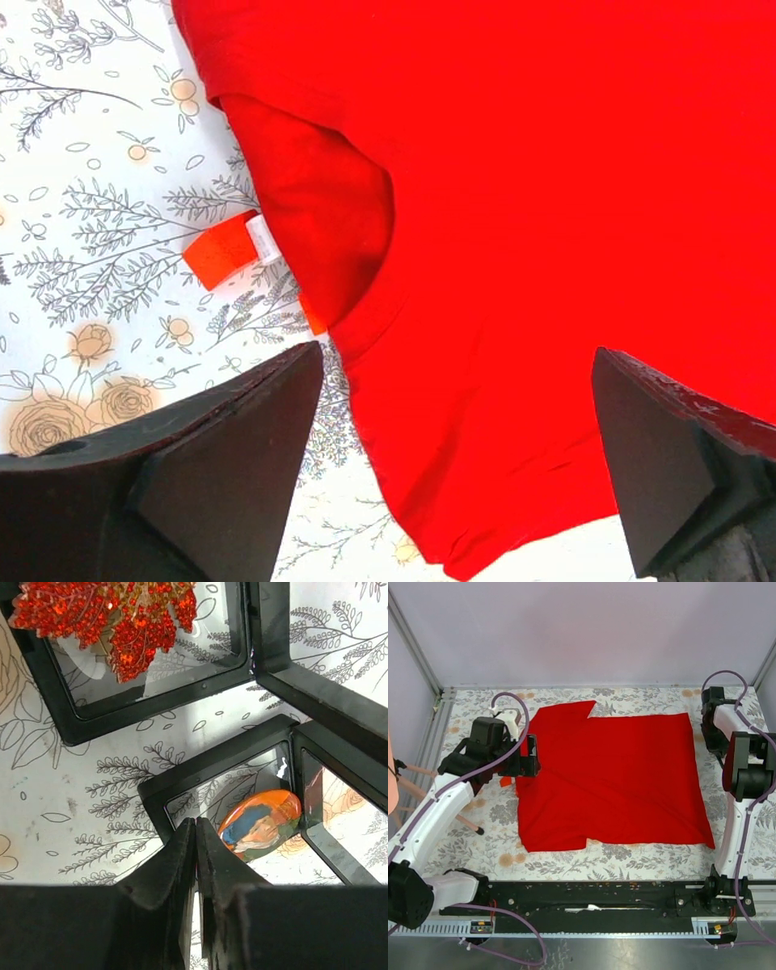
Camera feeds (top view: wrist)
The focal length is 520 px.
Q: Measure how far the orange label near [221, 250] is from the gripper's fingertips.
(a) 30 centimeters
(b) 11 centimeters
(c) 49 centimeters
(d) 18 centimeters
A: (d) 18 centimeters
